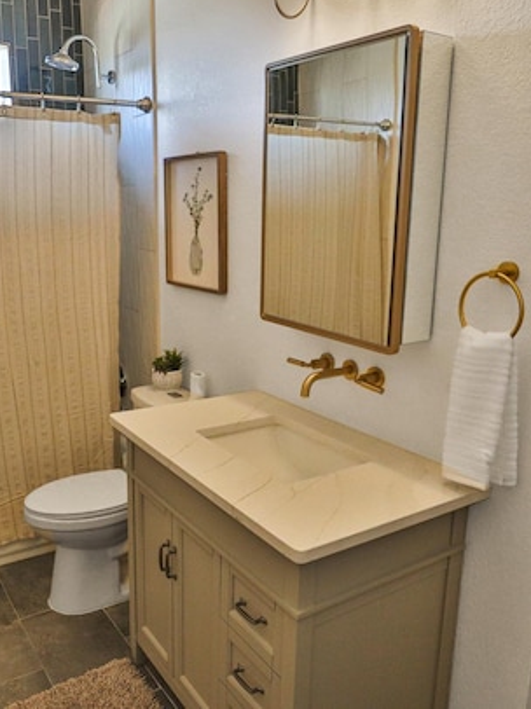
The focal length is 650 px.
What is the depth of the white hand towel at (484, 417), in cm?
132.2
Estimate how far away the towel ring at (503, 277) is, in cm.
132.7
